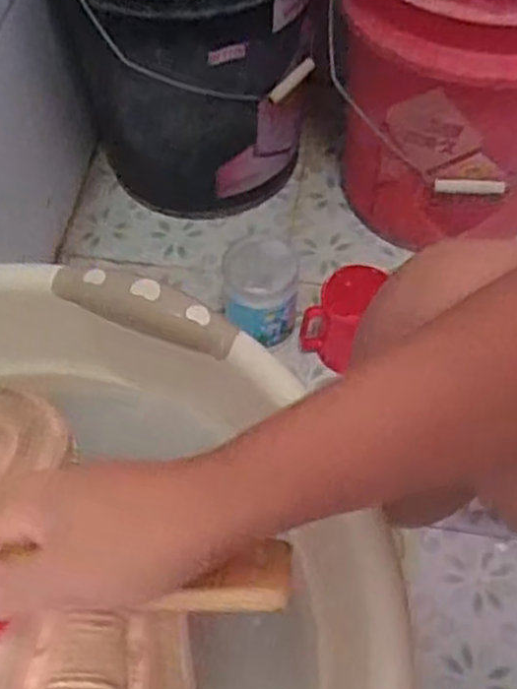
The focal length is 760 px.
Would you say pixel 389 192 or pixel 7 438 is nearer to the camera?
pixel 7 438

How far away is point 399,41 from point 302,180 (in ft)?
1.124

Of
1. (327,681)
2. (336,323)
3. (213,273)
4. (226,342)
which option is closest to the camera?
(327,681)

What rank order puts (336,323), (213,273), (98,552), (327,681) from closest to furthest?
(98,552)
(327,681)
(336,323)
(213,273)

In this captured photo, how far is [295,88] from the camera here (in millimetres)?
919

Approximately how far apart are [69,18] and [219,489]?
71.1 centimetres

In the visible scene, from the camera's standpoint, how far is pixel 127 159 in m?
1.026

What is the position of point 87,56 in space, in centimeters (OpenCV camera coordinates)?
(-19.7, -32.7, 87.9)

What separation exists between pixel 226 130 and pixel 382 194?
213 mm

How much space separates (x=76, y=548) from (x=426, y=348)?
0.149 meters

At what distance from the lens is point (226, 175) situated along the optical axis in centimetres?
102.3

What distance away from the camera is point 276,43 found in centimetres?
86.7

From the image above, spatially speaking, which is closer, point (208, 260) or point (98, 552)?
point (98, 552)

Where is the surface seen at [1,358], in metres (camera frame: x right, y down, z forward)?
(-0.168, 0.010, 0.488)

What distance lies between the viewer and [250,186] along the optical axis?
105.8 cm

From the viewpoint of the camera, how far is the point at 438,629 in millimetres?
747

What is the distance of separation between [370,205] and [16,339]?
651 mm

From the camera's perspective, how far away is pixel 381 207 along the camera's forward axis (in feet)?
3.300

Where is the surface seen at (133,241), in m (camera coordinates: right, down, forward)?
(-0.177, -0.142, 1.065)

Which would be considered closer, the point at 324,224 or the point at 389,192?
the point at 389,192

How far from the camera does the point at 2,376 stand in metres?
0.497

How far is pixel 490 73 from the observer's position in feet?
2.468

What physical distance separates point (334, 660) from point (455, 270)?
0.195 metres
